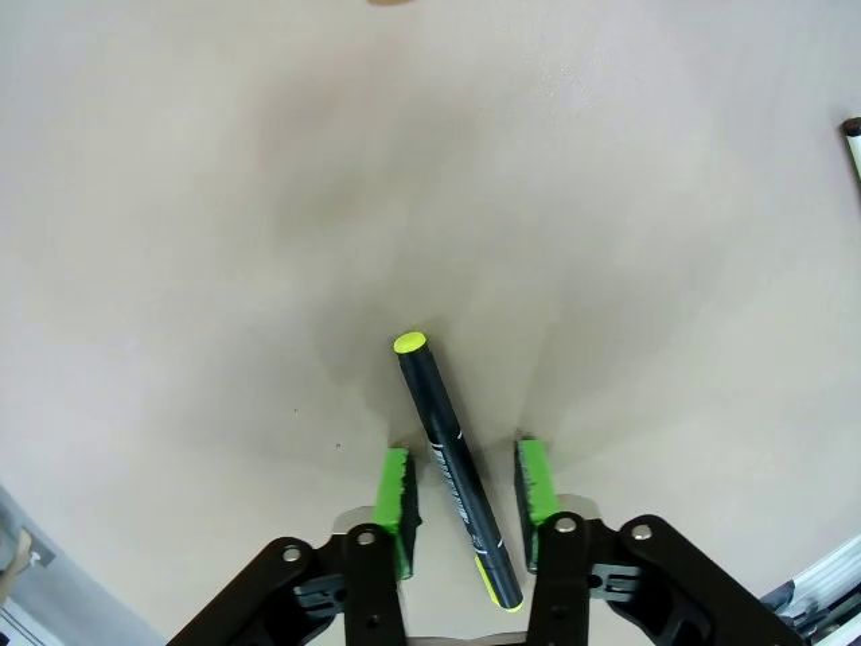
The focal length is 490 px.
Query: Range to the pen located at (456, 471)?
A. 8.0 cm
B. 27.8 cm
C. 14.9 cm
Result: C. 14.9 cm
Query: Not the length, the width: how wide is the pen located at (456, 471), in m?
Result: 0.011 m.
